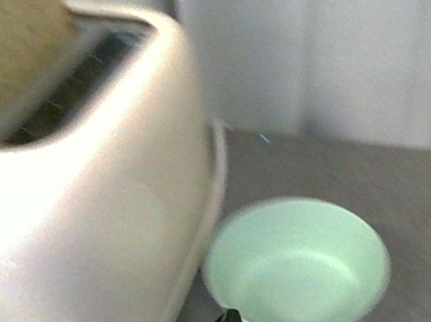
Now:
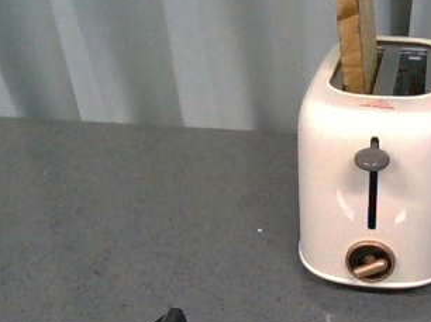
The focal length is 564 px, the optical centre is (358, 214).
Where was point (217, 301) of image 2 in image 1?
out of view
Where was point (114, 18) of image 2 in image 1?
out of view
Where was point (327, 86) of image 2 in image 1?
out of view
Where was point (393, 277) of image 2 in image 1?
out of view
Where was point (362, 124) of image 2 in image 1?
out of view
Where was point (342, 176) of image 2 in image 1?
out of view
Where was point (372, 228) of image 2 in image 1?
out of view
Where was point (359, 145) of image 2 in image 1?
out of view
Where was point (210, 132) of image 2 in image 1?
out of view
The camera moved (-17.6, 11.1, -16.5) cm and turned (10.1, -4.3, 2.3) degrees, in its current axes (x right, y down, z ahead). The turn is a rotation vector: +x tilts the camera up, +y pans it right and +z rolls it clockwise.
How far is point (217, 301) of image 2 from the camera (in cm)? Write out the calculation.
Same point in image 1: out of view, so can't triangulate
Estimated depth ~ 46.6 cm
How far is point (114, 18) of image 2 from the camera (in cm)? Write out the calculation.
Same point in image 1: out of view, so can't triangulate
Estimated depth ~ 70.4 cm
